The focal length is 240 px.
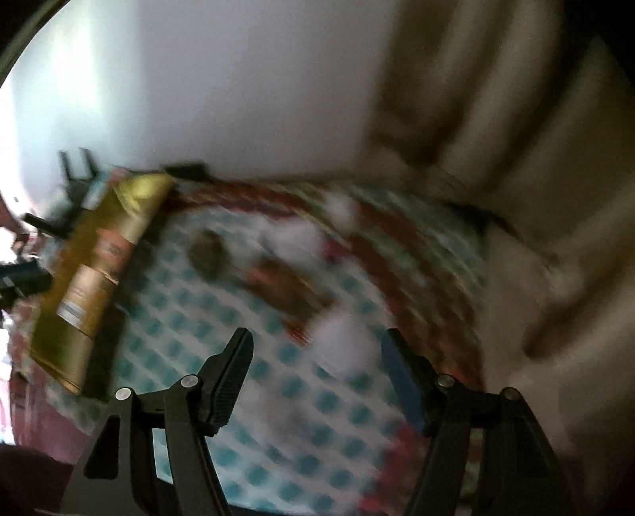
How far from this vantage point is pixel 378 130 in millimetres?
300

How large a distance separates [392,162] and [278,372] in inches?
12.80

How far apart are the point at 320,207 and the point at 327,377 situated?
0.239 meters

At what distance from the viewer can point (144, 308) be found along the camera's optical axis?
0.244 metres

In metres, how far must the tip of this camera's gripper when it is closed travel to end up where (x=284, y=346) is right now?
0.121

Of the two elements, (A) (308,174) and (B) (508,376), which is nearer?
(B) (508,376)

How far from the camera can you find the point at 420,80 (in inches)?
8.52

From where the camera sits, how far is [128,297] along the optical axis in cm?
23.3

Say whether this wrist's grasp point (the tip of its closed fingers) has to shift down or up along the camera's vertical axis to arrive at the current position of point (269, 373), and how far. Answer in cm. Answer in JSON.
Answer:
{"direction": "down", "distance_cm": 6.4}

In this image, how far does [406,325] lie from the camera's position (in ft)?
0.842

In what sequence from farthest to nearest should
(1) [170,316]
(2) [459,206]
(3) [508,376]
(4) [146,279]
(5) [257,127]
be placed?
1. (2) [459,206]
2. (5) [257,127]
3. (4) [146,279]
4. (1) [170,316]
5. (3) [508,376]

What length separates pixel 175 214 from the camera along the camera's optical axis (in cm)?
33.2

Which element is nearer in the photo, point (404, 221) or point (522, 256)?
point (522, 256)

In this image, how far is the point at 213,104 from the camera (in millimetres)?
286

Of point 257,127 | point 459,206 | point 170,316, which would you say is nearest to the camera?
point 170,316

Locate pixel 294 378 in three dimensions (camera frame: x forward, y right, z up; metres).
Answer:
(0.220, -0.022, -0.104)

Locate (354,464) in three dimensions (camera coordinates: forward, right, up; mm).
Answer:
(172, 35, -181)

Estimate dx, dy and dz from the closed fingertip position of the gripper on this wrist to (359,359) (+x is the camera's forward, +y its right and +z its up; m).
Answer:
(0.074, 0.036, -0.042)

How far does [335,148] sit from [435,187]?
0.166m

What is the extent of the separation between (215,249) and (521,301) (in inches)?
15.01

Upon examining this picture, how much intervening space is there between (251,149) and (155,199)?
0.172 metres

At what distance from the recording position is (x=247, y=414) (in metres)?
0.195

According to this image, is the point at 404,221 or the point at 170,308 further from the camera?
the point at 404,221

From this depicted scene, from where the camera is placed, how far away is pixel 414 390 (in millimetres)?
71

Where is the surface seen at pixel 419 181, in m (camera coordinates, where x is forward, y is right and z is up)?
(0.345, 0.163, 0.140)

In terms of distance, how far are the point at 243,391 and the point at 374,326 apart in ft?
0.499

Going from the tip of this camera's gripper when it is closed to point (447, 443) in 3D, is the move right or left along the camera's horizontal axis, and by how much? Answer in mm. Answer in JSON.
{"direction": "right", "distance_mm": 34}
